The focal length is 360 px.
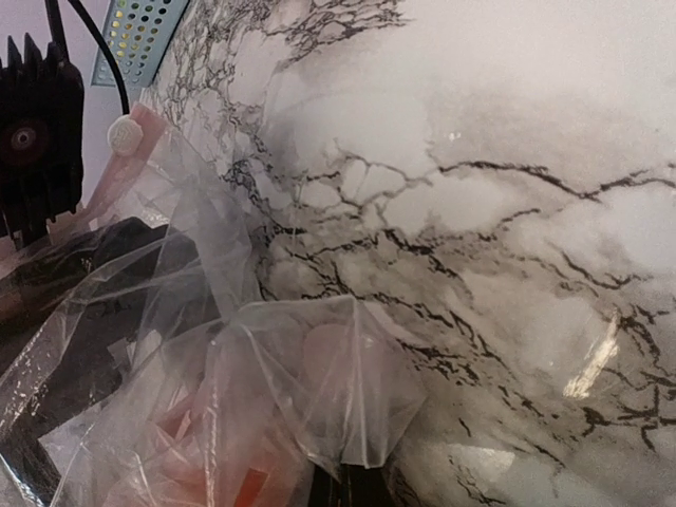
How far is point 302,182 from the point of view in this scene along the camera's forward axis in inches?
4.86

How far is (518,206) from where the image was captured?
66 mm

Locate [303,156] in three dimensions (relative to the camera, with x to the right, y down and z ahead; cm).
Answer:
(-0.9, -3.2, 12.3)

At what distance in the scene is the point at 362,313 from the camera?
0.10m

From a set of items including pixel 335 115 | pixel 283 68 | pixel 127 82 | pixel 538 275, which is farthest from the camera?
pixel 127 82

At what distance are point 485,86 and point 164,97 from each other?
353 mm

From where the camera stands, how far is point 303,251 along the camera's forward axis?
12.1 centimetres

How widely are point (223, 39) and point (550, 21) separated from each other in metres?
0.20

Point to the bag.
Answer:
(326, 391)

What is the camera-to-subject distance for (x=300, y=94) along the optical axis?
127 millimetres

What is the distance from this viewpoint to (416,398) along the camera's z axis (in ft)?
0.27

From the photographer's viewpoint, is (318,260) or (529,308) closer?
(529,308)

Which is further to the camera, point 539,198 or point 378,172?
point 378,172

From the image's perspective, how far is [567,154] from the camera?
0.187 ft

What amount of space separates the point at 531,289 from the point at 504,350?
0.01 m

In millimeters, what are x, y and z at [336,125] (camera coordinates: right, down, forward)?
(2, -40, 110)

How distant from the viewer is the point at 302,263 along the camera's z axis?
0.399 ft

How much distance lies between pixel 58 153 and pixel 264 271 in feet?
0.29
